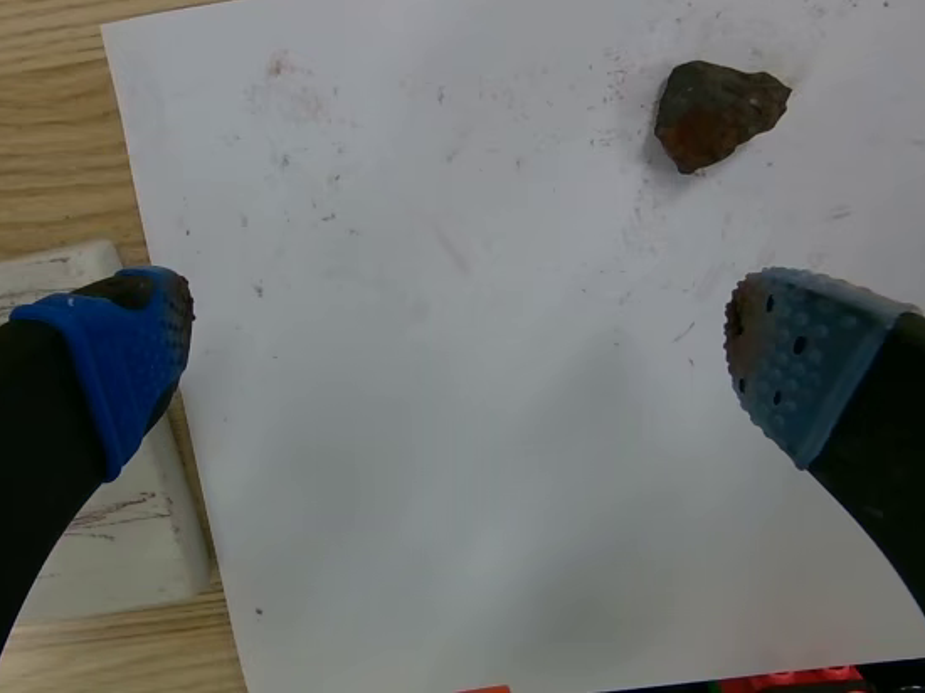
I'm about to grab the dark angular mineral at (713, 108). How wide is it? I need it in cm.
approx. 2.7 centimetres
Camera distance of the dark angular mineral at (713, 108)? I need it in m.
approx. 0.148 metres
